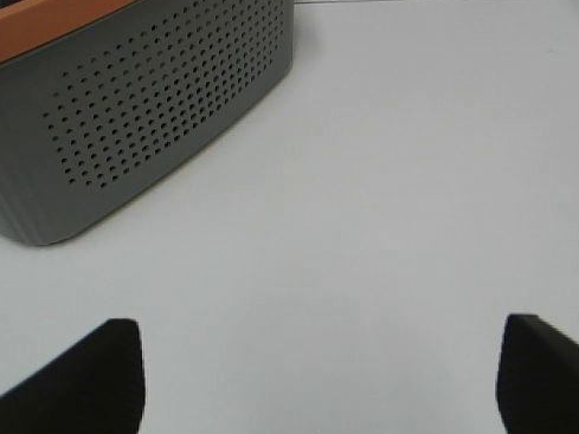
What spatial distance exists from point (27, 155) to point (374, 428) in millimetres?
282

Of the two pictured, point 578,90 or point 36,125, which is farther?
point 578,90

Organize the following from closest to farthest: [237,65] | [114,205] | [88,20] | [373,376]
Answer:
1. [88,20]
2. [373,376]
3. [114,205]
4. [237,65]

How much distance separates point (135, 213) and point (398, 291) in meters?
0.222

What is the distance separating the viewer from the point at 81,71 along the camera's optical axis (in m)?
0.382

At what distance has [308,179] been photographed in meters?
0.511

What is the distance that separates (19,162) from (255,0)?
0.760ft

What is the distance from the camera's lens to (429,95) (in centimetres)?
58.5

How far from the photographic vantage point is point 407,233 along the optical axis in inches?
18.35

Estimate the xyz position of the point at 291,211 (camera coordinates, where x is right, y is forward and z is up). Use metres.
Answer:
(0.002, 0.486, 0.005)

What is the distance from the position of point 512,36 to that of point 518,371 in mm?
627

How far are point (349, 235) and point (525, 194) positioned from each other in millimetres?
158

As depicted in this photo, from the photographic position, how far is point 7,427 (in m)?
0.080

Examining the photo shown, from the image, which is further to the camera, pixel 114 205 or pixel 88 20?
pixel 114 205

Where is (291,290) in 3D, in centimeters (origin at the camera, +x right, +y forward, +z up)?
(0.2, 43.4, -5.4)

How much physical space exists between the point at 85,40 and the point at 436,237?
290mm

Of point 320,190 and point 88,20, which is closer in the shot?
point 88,20

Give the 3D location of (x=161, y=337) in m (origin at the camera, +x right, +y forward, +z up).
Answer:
(-0.088, 0.411, -0.083)

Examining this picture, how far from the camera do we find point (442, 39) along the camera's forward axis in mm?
651

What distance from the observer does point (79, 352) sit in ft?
0.334

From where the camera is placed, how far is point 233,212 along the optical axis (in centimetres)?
48.7

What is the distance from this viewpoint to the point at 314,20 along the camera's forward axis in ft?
2.236

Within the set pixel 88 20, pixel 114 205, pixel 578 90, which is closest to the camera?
pixel 88 20
